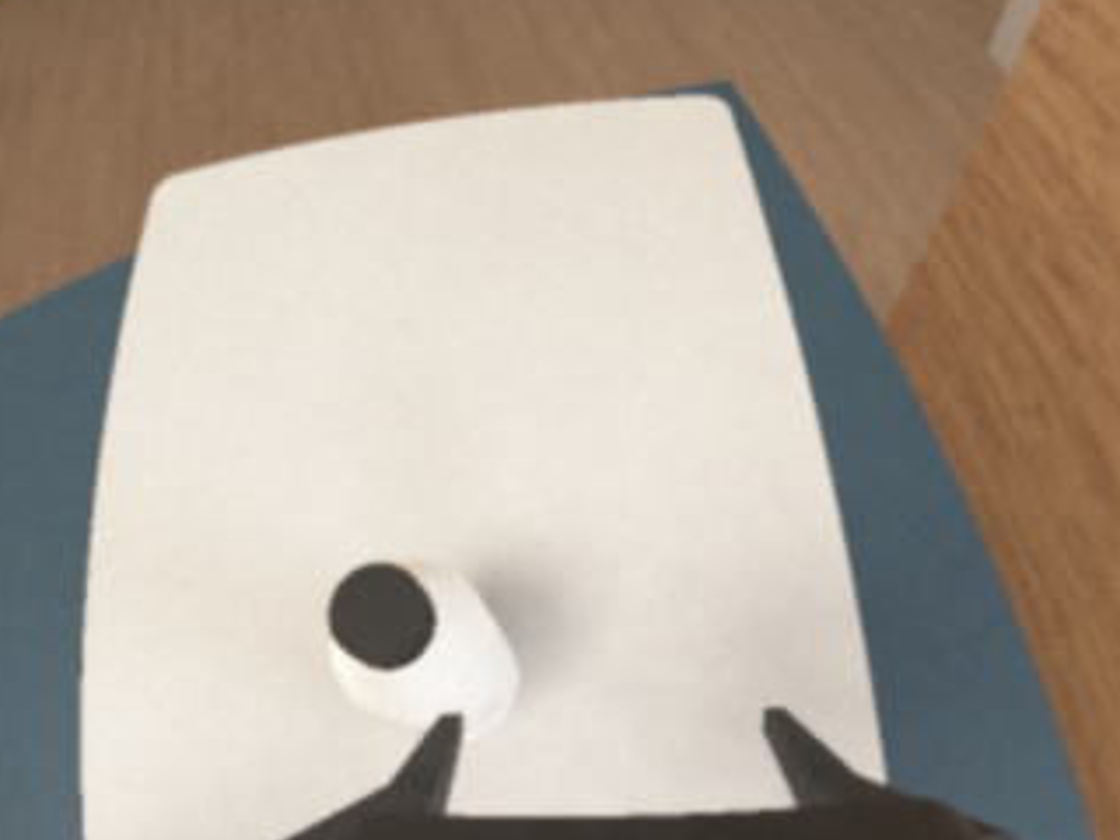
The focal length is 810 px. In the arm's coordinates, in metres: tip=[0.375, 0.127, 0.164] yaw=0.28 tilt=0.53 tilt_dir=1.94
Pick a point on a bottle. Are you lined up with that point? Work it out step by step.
Bottle: pixel (435, 645)
Spot straight below the gripper: (612, 760)
Error right in the image ≈ -0.053 m
Error up in the image ≈ 0.030 m
Image right, in the arm's axes = (cos(yaw), sin(yaw)) = (cos(0.28), sin(0.28)) = (0.961, 0.276)
Image up, in the arm's axes = (-sin(yaw), cos(yaw)) = (-0.276, 0.961)
Move = error right * image right + error up * image up = -0.053 * (0.961, 0.276) + 0.030 * (-0.276, 0.961) = (-0.059, 0.014) m
Goal = tip + move = (0.375, 0.127) + (-0.059, 0.014) = (0.316, 0.141) m
Distance to move = sqrt((-0.059)^2 + 0.014^2) = 0.061 m
Lined up (within 0.02 m)? 0.061 >= 0.02, so no
